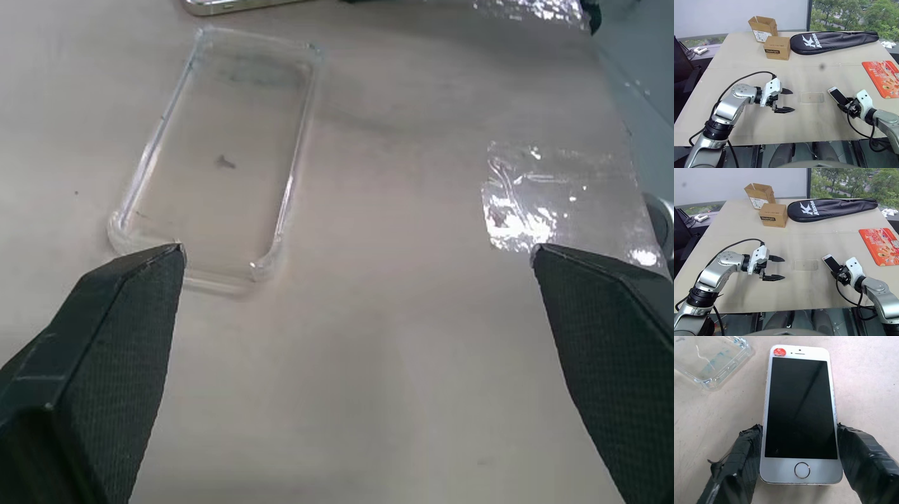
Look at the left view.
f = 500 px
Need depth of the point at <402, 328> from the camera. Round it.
Somewhere near 16 cm.

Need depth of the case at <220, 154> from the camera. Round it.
Somewhere near 19 cm.

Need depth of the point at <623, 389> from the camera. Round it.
Somewhere near 7 cm.

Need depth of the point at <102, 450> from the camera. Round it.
Somewhere near 6 cm.

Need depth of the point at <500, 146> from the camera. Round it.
Somewhere near 22 cm.

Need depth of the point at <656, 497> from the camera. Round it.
Somewhere near 7 cm.

